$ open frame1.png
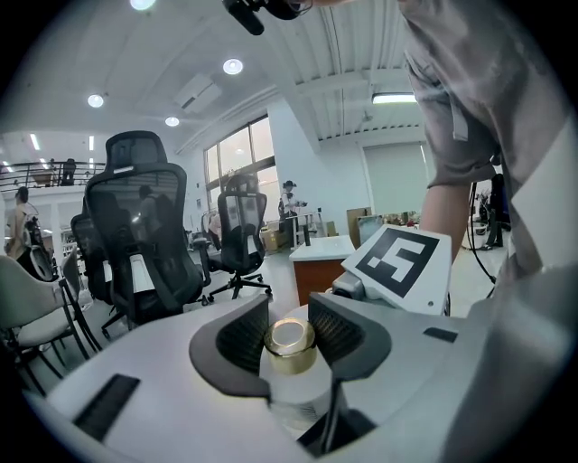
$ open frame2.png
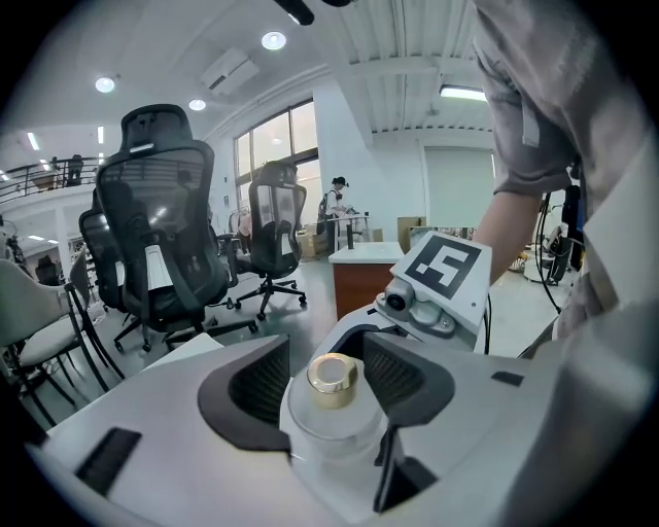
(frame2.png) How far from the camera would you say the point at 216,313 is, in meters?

1.18 metres

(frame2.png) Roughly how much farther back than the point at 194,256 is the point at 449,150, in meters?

1.89 metres

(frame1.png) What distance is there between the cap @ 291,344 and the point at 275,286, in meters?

1.51 metres

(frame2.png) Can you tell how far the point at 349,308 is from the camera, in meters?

0.91 metres

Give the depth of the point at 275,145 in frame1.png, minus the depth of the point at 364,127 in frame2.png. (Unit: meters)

1.29 metres

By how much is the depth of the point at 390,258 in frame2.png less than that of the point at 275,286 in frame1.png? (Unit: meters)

0.73 metres

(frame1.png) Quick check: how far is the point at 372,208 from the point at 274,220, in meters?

2.72 metres

